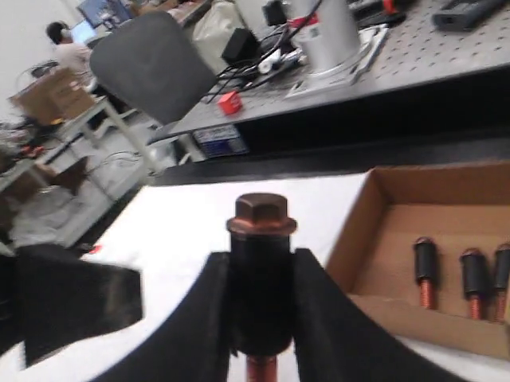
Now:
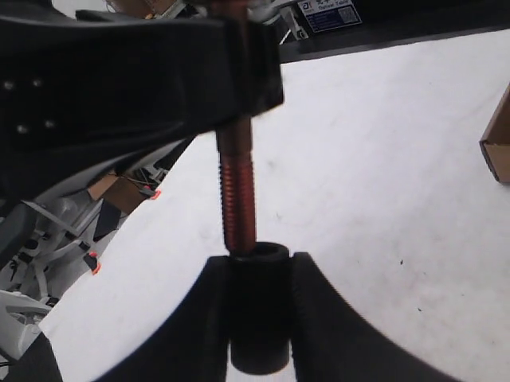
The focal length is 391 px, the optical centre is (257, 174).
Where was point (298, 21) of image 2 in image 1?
[195, 145]
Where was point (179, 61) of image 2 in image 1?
moved
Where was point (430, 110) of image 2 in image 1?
[293, 242]
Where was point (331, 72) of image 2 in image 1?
[219, 197]
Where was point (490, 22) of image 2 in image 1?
[340, 168]
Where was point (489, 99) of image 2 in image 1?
[335, 236]
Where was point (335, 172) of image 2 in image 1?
hidden
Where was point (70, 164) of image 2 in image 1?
moved
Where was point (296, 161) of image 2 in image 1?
[178, 286]
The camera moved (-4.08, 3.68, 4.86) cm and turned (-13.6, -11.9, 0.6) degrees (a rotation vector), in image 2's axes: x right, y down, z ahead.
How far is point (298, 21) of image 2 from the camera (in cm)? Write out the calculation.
Same point in image 1: (195, 145)
Lens distortion: small
Corrected for the turn = (195, 145) rotated by (13.6, 11.9, -0.6) degrees = (275, 49)
Disparity in y = 49 - 21 = 28 px
Pixels from centre = 49 - 174 = -125 px
Depth = (focal length * move down - pixels from centre * move ahead) / disparity = (391 * 3.68 - (-125) * 4.86) / 28 = (1438.88 - (-607.5)) / 28 = 2046.38 / 28 = 73.1 cm
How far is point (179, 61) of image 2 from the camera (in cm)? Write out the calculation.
Same point in image 1: it moved, so can't triangulate
Depth ≈ 9.8 cm
